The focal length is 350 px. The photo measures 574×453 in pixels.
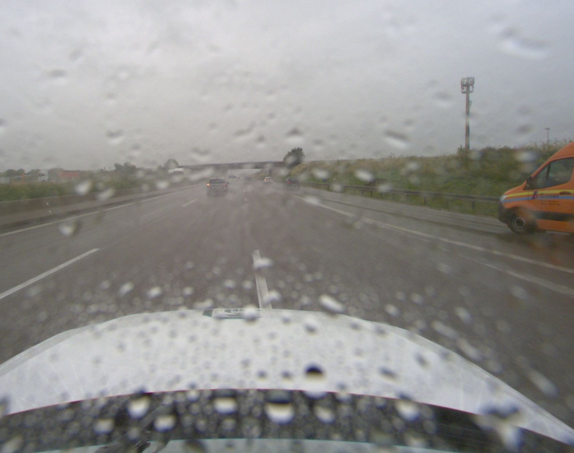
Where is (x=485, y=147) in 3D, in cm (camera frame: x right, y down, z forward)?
(1391, -577, 2758)

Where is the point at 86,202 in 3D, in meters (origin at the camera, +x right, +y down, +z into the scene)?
(-10.49, -1.16, 16.83)

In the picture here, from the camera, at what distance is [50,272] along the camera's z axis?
5320 mm

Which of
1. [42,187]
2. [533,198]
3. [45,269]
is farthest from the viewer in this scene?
[42,187]

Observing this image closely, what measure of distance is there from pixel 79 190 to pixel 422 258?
16.4 m

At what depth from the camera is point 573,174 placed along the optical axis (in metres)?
9.46

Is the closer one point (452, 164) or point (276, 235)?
point (276, 235)

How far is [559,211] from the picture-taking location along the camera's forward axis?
32.2 ft

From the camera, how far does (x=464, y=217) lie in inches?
592

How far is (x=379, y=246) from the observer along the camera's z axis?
25.9 feet

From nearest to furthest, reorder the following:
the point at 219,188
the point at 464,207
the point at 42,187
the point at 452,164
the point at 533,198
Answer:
1. the point at 533,198
2. the point at 42,187
3. the point at 464,207
4. the point at 219,188
5. the point at 452,164

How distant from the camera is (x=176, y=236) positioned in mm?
8894

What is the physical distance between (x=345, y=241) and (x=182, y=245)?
3.72m

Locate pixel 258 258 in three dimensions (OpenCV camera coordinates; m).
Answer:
(-0.59, 0.57, 6.67)

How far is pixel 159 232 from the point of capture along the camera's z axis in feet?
30.5

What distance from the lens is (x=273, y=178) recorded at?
241 feet

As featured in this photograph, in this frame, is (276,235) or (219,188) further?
(219,188)

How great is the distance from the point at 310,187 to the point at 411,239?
35.9 meters

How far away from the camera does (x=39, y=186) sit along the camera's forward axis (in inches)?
537

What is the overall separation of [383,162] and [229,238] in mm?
35686

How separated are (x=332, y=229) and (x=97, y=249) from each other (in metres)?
6.18

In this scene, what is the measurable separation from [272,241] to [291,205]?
10.0 meters
